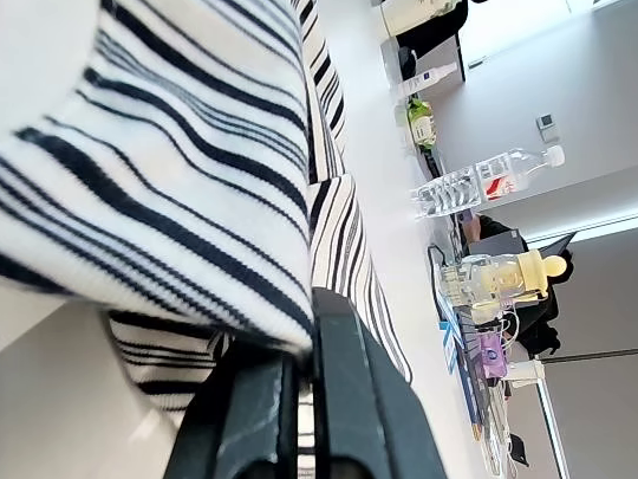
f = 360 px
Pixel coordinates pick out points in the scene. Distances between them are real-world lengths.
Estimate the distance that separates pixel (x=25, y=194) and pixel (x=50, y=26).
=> Approx. 4.2 centimeters.
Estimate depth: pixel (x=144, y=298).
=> Approx. 6.2 centimeters.
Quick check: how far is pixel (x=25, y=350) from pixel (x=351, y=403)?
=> Approx. 7.8 centimeters.
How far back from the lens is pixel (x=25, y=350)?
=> Approx. 8.0 centimeters.
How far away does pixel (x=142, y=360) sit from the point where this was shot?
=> Approx. 9.4 centimeters.
